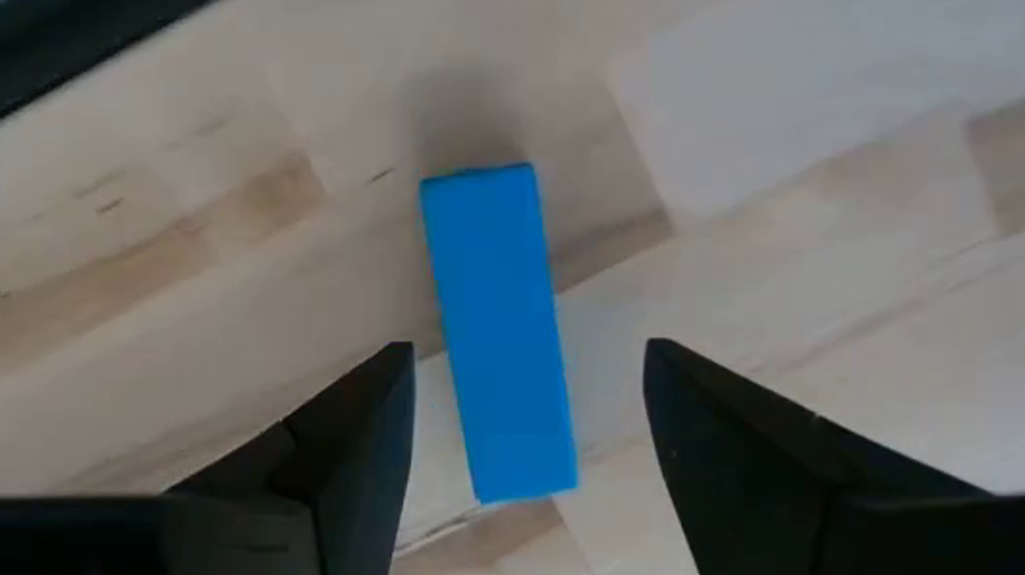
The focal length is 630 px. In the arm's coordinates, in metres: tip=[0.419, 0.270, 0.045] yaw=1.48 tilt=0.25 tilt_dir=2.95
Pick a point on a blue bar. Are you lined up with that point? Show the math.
Blue bar: at (500, 328)
Spot straight below the gripper: (523, 327)
Offset right in the image: about -0.005 m
Offset up in the image: about 0.000 m
Image right, in the arm's axes = (cos(yaw), sin(yaw)) = (cos(1.48), sin(1.48)) = (0.091, 0.996)
Image up, in the arm's axes = (-sin(yaw), cos(yaw)) = (-0.996, 0.091)
Move = offset right * image right + offset up * image up = -0.005 * (0.091, 0.996) + 0.000 * (-0.996, 0.091) = (0.000, -0.005) m
Goal = tip + move = (0.419, 0.270) + (0.000, -0.005) = (0.419, 0.265) m
Distance to move = sqrt(0.000^2 + (-0.005)^2) = 0.005 m
Lined up (within 0.02 m)? 0.005 < 0.02, so yes
